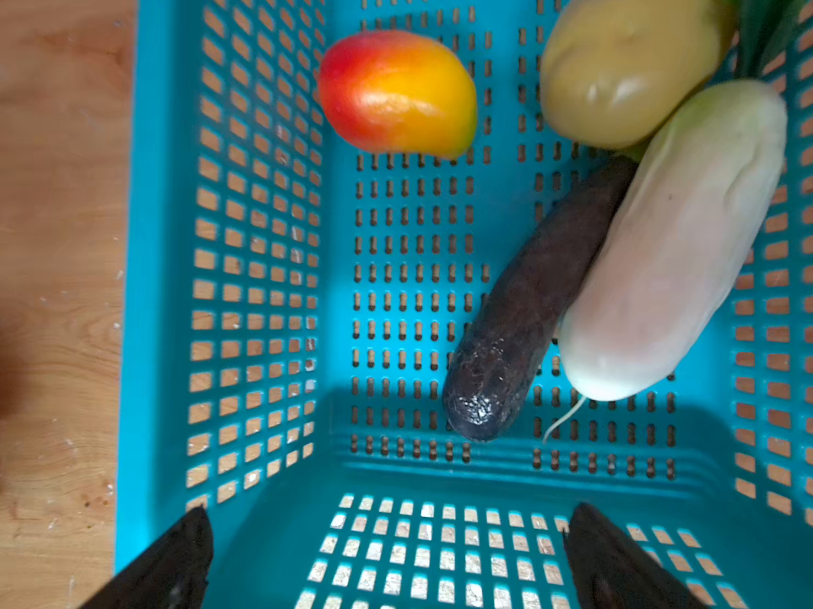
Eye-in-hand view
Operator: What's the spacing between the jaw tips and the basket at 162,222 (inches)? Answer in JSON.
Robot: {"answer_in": 4.4}
